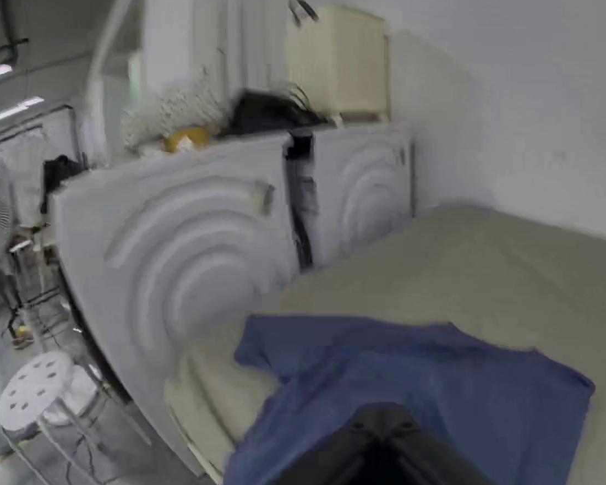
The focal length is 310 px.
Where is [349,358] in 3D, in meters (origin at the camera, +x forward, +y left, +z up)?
(0.416, -0.061, -0.163)

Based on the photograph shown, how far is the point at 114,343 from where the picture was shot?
50.6 cm

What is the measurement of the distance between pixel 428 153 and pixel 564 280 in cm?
91.1

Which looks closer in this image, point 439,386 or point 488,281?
point 439,386

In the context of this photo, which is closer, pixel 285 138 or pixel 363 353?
pixel 363 353

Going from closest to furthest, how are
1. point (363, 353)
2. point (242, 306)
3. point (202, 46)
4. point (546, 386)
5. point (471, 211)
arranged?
point (546, 386) < point (363, 353) < point (242, 306) < point (471, 211) < point (202, 46)

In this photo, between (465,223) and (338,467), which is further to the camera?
(465,223)

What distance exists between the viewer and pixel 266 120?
0.784 metres

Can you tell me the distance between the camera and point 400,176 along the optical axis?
1143 mm

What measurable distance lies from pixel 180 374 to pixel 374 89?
46.85 inches

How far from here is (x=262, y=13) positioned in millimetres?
1469

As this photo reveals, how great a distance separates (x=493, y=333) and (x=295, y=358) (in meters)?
0.300

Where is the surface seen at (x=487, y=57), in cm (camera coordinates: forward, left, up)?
(90.8, -63.3, 73.0)

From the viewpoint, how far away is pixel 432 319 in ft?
1.504

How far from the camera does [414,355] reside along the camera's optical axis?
1.286ft

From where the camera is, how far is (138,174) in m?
0.517

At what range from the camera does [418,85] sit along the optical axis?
3.836 feet

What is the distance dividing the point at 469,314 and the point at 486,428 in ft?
0.718

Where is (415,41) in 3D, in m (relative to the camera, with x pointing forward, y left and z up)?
(1.099, -0.411, 0.867)

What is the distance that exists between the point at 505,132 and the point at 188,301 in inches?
45.87

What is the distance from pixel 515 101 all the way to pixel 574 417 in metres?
1.095

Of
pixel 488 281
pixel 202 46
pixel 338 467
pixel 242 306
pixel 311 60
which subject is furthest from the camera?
pixel 202 46

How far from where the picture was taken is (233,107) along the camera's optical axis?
0.819 metres
